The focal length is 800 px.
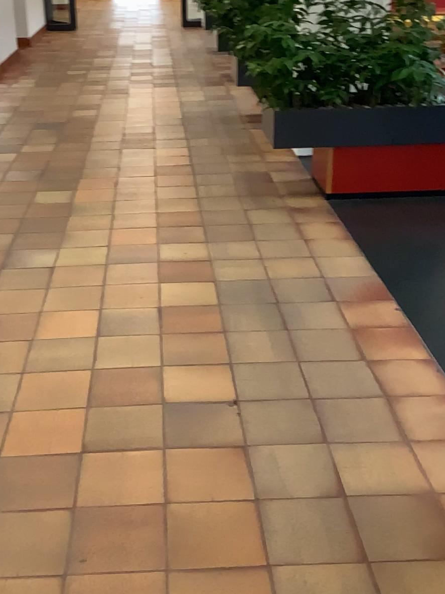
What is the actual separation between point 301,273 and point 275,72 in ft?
4.75

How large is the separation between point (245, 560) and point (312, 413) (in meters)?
0.70

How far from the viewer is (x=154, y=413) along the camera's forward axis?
2.68 meters

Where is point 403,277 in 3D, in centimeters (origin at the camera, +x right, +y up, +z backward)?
(82, 9, -370)

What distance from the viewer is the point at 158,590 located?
2.00 m

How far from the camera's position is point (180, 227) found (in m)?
4.22

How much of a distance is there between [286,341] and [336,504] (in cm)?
93

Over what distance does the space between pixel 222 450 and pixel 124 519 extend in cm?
40

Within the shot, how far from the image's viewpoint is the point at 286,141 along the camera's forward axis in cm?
454

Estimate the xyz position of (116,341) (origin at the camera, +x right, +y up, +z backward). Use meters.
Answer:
(-0.41, -0.17, -3.12)

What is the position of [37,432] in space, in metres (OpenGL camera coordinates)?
(-0.59, -0.43, -2.59)

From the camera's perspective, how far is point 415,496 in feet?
7.62

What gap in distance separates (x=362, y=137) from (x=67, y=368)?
7.95ft

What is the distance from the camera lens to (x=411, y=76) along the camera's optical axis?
14.2 ft

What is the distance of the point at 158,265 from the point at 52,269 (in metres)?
0.50

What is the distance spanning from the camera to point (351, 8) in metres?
4.49

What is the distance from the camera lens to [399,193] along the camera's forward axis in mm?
4733

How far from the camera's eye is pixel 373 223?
4.32 m
